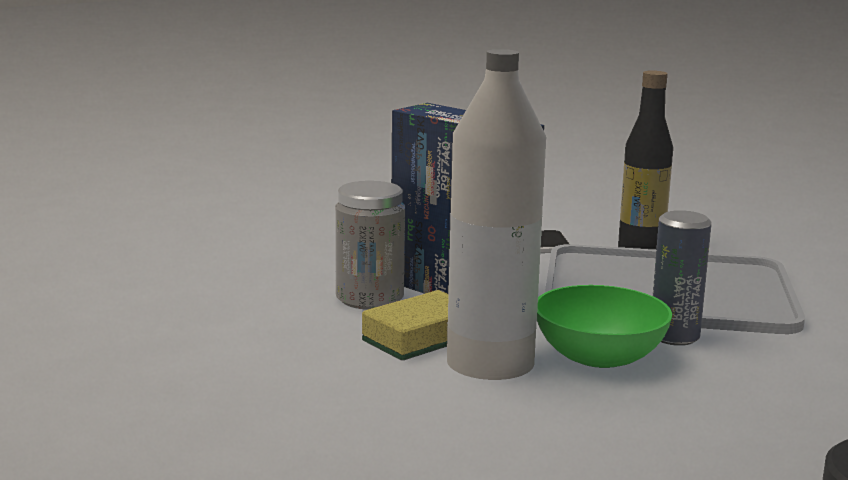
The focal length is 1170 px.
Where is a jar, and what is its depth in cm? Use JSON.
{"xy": [369, 244], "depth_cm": 127.6}
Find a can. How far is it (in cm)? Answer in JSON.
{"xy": [682, 272], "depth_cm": 119.7}
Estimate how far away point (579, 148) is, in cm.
205.0
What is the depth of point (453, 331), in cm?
114.7
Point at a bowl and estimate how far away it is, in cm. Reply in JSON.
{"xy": [602, 318], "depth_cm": 124.1}
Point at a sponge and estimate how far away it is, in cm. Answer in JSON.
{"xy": [408, 325], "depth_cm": 117.8}
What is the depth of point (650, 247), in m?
1.496
